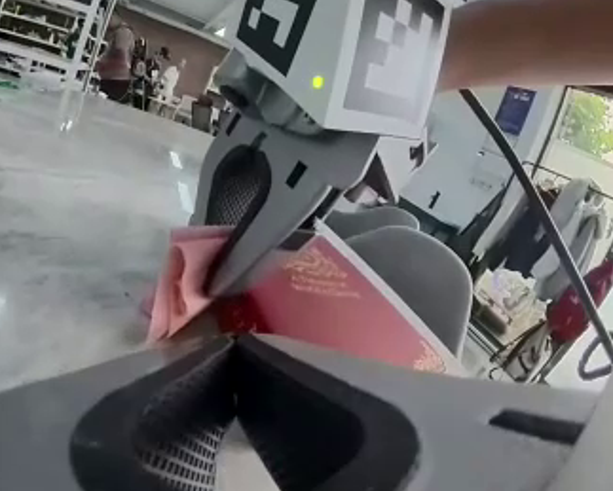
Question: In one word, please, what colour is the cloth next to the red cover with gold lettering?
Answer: Pink

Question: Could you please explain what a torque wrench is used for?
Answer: A torque wrench is used to tighten a bolt or nut to a specific torque.

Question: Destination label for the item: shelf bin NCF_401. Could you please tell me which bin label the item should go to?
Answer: The item should go to shelf bin NCF_401.

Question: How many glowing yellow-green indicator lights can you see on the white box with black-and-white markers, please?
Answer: Just one light

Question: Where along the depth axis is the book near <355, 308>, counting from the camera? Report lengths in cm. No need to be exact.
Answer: 24 centimeters

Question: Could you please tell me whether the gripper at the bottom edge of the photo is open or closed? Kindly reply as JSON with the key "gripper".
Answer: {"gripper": "closed"}

